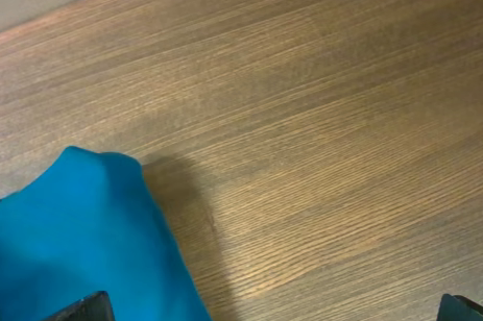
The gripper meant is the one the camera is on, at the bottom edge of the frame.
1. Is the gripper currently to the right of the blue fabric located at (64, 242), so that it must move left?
Yes
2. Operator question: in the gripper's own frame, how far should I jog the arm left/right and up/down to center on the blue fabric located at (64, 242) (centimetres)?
Left 17.6 centimetres, then down 8.2 centimetres
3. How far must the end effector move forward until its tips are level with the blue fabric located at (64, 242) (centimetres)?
~15.2 centimetres
